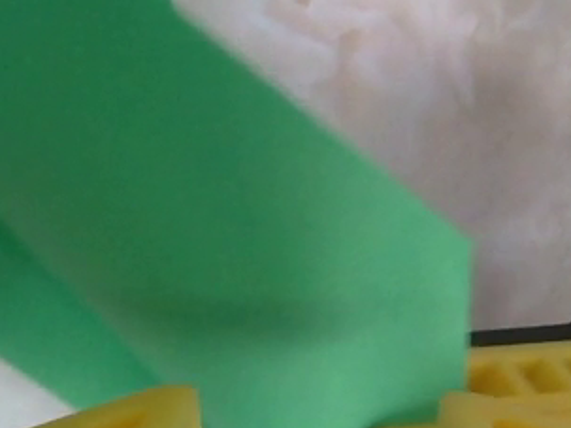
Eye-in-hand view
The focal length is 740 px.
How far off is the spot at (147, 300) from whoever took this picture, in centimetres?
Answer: Approximately 10.8 centimetres
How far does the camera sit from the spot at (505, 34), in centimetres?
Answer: Approximately 20.9 centimetres
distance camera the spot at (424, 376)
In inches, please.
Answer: Approximately 4.5 inches
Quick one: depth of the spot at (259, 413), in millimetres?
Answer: Approximately 113 millimetres
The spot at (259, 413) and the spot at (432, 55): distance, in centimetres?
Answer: Approximately 10.9 centimetres
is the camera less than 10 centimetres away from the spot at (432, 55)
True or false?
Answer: False
